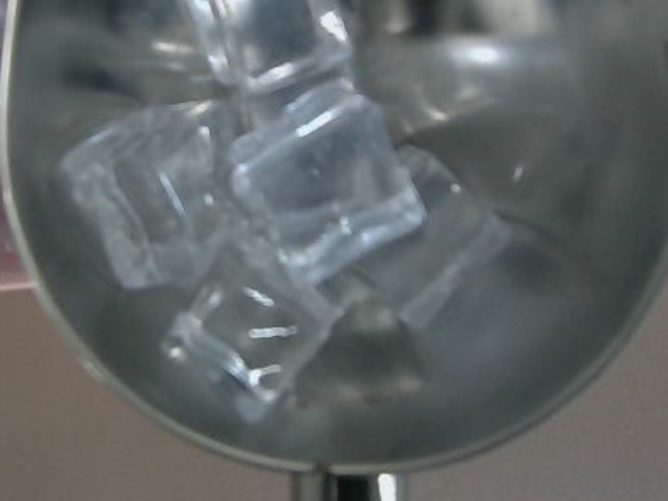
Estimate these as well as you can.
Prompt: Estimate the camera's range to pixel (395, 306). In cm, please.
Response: 12.5 centimeters

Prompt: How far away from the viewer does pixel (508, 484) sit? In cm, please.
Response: 30.1 centimeters

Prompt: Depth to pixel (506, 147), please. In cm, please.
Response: 13.1 centimeters

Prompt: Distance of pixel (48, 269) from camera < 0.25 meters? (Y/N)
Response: Y

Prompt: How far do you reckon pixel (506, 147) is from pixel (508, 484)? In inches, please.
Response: 8.0 inches

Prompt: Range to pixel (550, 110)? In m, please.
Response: 0.129 meters

